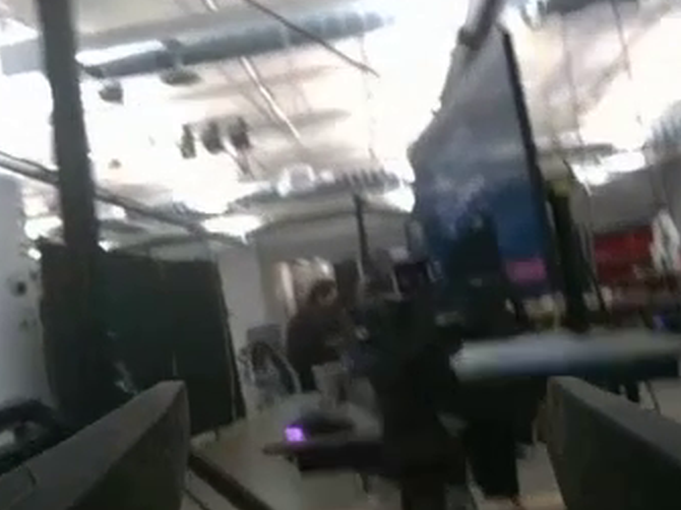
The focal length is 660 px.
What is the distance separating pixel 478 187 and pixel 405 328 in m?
0.712

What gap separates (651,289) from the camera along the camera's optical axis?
4935 mm

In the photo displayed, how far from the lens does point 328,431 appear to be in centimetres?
115.2

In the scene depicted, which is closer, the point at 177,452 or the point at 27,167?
the point at 177,452

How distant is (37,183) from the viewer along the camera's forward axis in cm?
470.0

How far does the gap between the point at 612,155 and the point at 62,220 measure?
484.1 cm

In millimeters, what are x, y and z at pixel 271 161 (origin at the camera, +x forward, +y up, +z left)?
(5225, 731, 552)

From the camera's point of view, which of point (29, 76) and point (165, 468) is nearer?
point (165, 468)

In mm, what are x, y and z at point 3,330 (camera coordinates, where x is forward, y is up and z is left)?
(4248, -501, 2254)

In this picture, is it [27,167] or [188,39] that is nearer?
[188,39]

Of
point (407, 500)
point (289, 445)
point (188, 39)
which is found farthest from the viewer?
point (188, 39)

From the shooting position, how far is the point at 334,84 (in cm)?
501.7

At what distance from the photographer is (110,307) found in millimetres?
785

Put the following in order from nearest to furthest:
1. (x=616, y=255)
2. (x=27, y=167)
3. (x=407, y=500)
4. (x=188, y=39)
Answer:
(x=407, y=500)
(x=188, y=39)
(x=27, y=167)
(x=616, y=255)

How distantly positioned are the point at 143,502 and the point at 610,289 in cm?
527.5

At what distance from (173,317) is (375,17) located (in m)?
2.522

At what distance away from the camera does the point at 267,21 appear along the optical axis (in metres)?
3.868

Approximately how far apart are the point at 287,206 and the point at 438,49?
162.1cm

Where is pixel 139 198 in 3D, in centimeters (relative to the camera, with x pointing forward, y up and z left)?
(521.2, 45.1, 161.1)

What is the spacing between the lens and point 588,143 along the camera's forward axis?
4.976 metres

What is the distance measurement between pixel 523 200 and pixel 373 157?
419.3 centimetres

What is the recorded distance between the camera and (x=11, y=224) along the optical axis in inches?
176.00

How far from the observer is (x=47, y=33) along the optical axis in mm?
786
